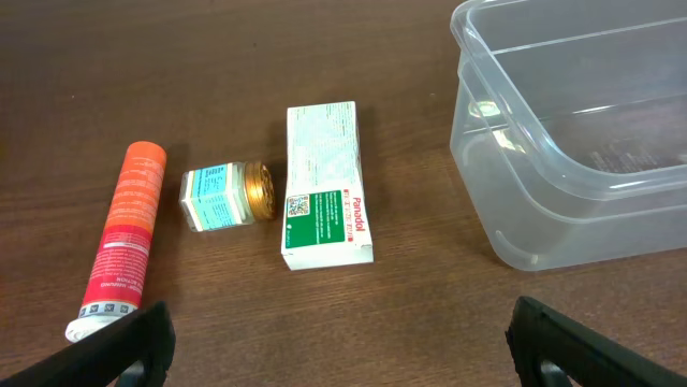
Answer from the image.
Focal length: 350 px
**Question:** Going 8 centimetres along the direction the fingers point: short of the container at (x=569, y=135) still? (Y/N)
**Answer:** Y

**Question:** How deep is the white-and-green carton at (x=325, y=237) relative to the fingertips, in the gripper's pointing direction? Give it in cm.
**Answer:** 9.6

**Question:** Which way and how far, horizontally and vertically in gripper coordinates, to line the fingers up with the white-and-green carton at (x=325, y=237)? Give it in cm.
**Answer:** left by 1.1, then down by 3.7

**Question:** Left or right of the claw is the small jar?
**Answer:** left

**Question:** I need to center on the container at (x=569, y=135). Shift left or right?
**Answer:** right

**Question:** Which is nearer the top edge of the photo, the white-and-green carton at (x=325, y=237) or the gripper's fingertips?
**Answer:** the white-and-green carton at (x=325, y=237)

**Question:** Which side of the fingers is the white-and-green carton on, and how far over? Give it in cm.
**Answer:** left by 1.1

